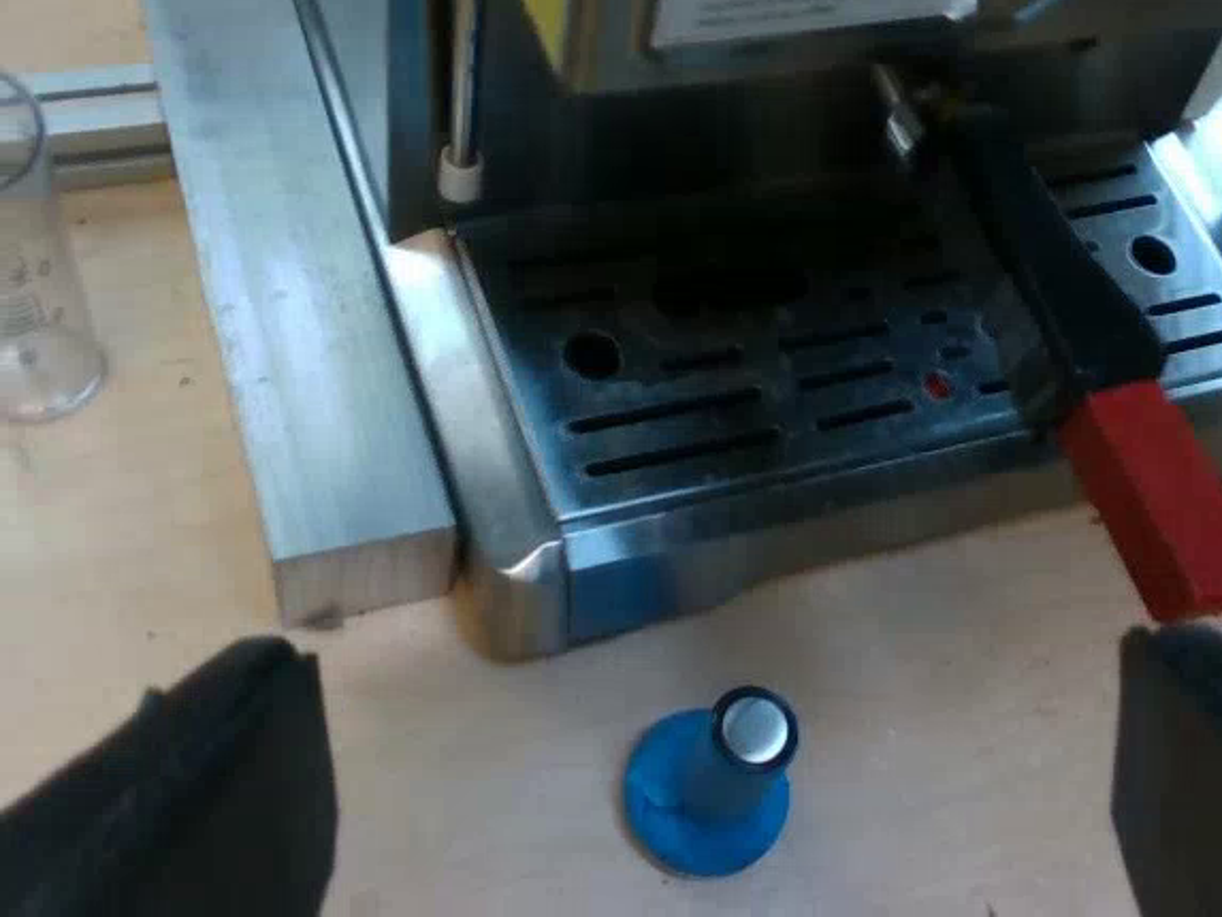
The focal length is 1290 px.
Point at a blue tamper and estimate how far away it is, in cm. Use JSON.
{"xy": [709, 790], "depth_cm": 35.2}
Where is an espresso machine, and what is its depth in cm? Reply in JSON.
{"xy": [713, 303], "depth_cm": 42.1}
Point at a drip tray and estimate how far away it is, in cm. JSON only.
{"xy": [751, 389], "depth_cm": 40.8}
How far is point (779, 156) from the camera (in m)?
0.442
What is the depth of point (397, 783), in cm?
38.0
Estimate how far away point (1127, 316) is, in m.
0.263
